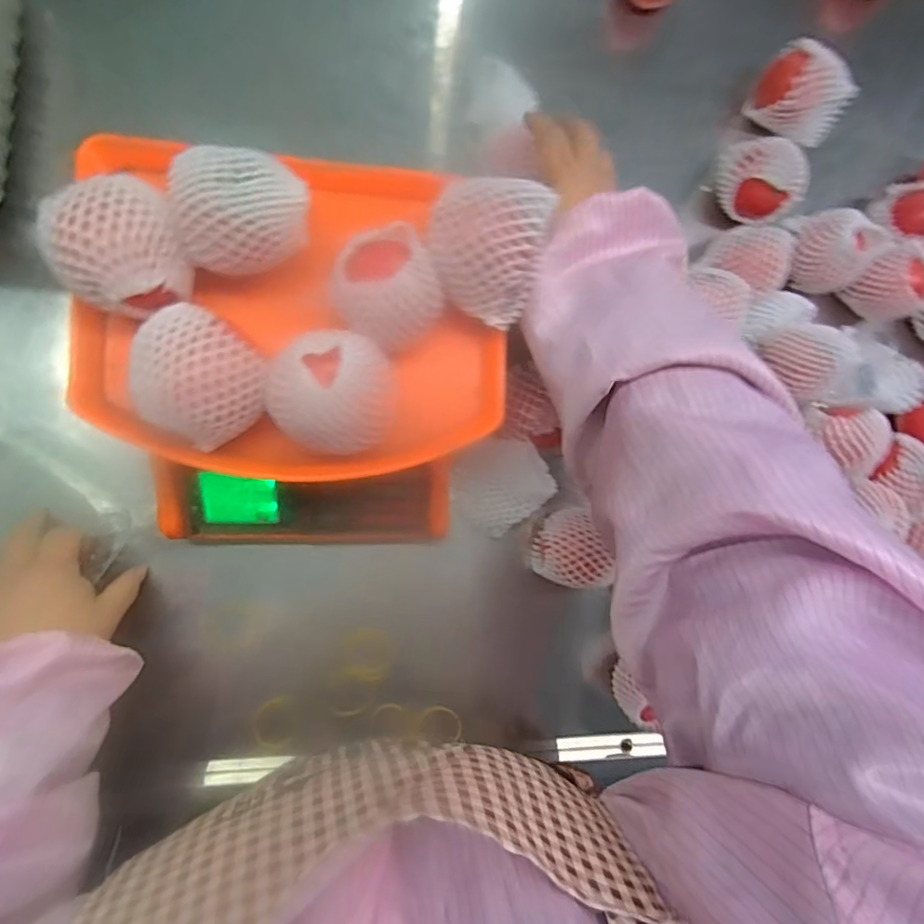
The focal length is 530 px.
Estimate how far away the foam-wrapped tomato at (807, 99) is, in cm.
54.9
